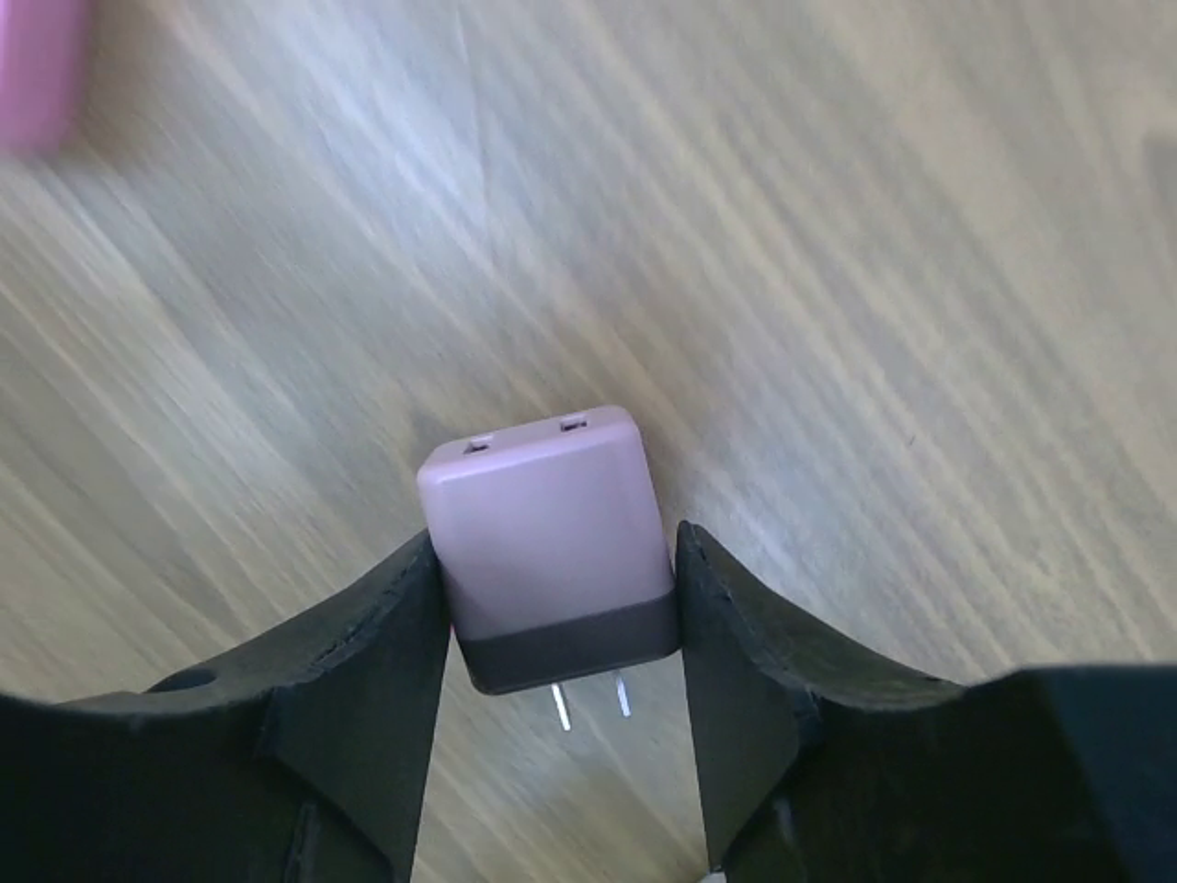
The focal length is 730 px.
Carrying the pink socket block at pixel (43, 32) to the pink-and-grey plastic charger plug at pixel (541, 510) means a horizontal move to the right in the frame.
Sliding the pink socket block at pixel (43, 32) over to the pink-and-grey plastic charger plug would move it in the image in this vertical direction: down.
